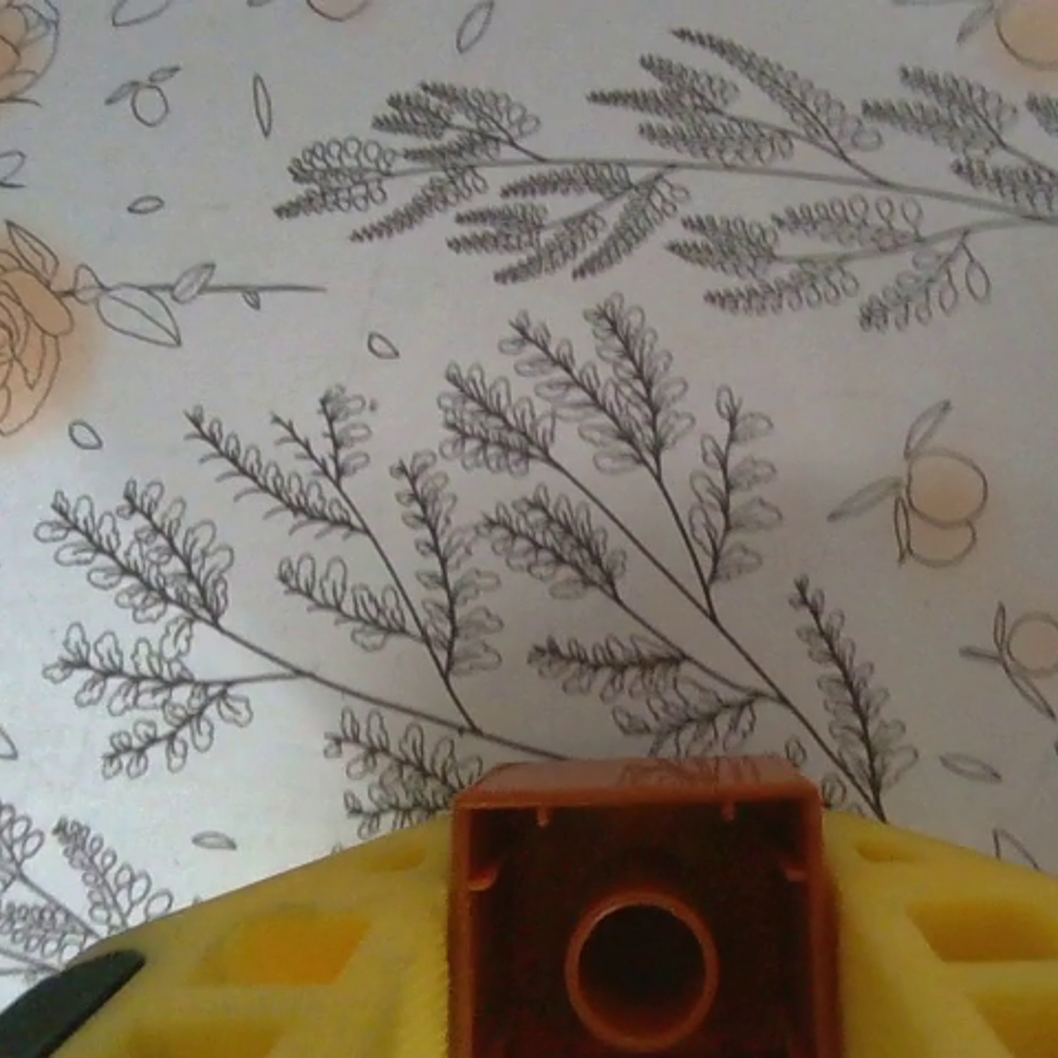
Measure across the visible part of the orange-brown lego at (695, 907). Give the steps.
True span ≈ 3.4 cm
Opposite edges: (450, 907), (834, 907)
Span in pixels = 834 - 450 = 384 px
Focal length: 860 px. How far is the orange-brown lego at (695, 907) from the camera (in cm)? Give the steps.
Depth = focal length * true span / span in pixels = 860 * 3.4 / 384 = 7.6 cm
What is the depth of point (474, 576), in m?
0.100
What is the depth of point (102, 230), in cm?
10.7
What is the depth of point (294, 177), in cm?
10.7
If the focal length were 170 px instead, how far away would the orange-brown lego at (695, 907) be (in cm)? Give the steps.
Depth = focal length * true span / span in pixels = 170 * 3.4 / 384 = 1.5 cm
